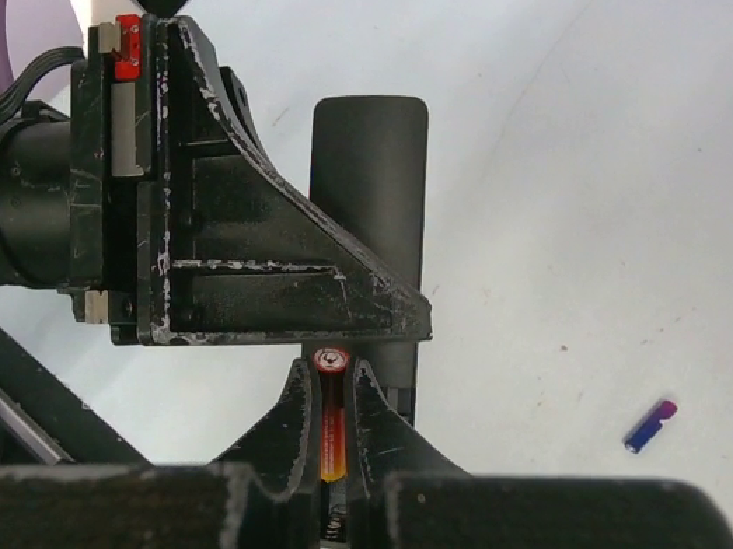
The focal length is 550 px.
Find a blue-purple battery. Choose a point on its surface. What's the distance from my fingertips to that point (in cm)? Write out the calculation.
Where the fingertips would meet: pixel (335, 374), depth ≈ 14.9 cm
Blue-purple battery: pixel (649, 426), depth ≈ 36.4 cm
Ahead = object depth - fingertip depth = 36.4 - 14.9 = 21.5 cm
Right of the fingertips ≈ 20.9 cm
Down from the fingertips ≈ 6.0 cm
Straight-line distance = sqrt(ahead^2 + right^2 + down^2) = sqrt(21.5^2 + 20.9^2 + 6.0^2) = 30.6 cm
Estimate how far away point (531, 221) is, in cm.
44.4
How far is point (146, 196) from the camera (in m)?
0.164
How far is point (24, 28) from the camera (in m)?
0.569
